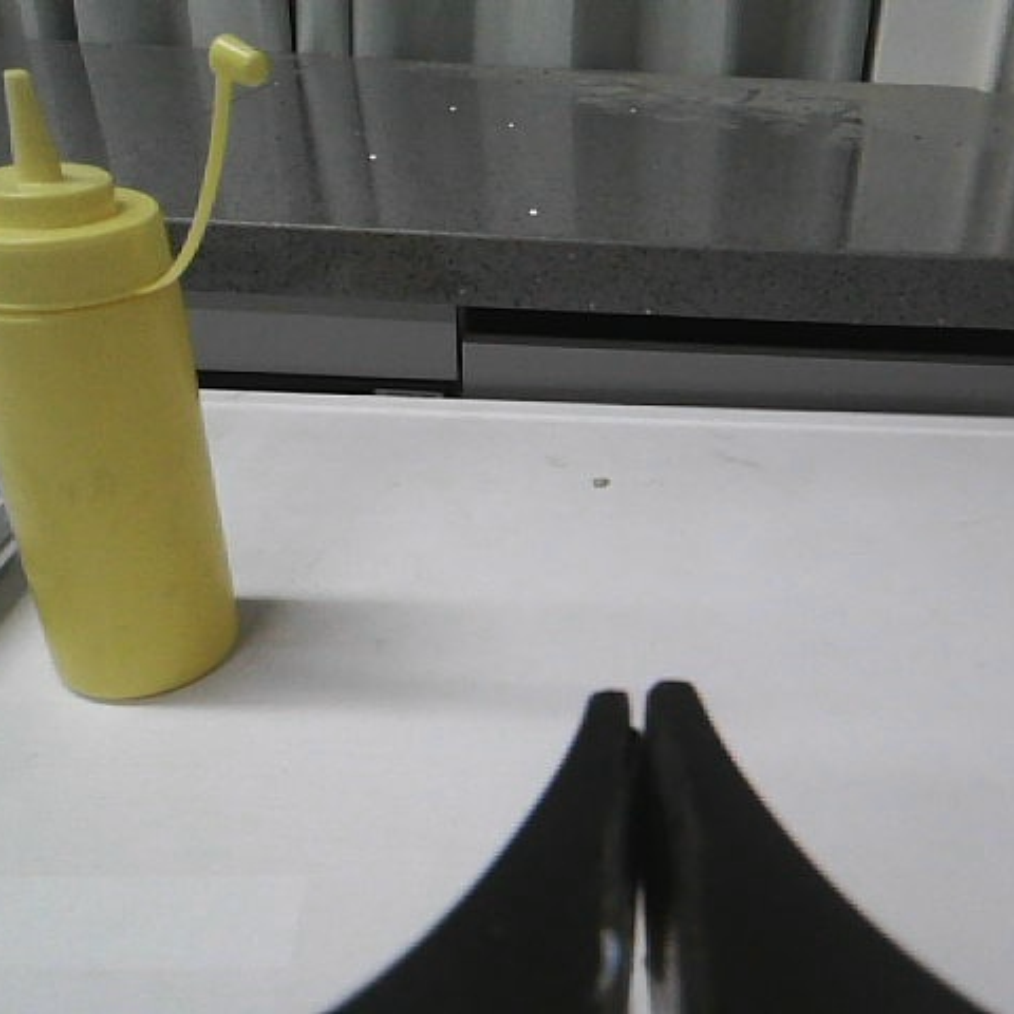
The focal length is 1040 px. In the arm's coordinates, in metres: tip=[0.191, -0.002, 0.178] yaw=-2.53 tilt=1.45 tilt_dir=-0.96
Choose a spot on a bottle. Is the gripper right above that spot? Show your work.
Bottle: at (81, 347)
Where the gripper would land: below the image
Gap right in the image ≈ -0.162 m
Gap up in the image ≈ 0.189 m
Image right, in the arm's axes = (cos(yaw), sin(yaw)) = (cos(-2.53), sin(-2.53)) = (-0.819, -0.574)
Image up, in the arm's axes = (-sin(yaw), cos(yaw)) = (0.574, -0.819)
Move = gap right * image right + gap up * image up = -0.162 * (-0.819, -0.574) + 0.189 * (0.574, -0.819) = (0.241, -0.062) m
Goal = tip + move = (0.191, -0.002) + (0.241, -0.062) = (0.432, -0.064) m
Length of the move = sqrt(0.241^2 + (-0.062)^2) = 0.249 m
Lined up (within 0.02 m)? 0.249 >= 0.02, so no
